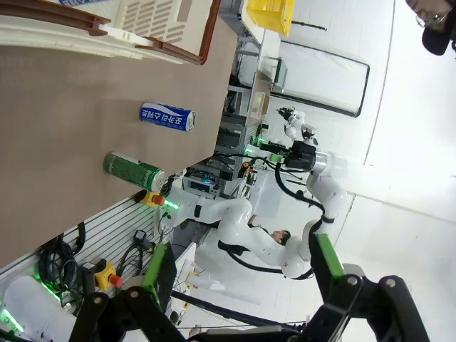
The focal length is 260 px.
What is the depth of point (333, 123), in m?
4.20
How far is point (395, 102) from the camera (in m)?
3.73
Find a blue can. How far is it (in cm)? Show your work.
Position in the image: (167, 117)
Edges: (165, 126), (169, 106)
Size in the image = √((169 − 165)² + (126 − 106)²) = 20 px
Actual size ≈ 4.7 cm
Distance = focal length × actual size ÷ size in the image = 260 × 4.7 ÷ 20 = 61.1 cm
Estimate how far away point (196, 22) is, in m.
0.36
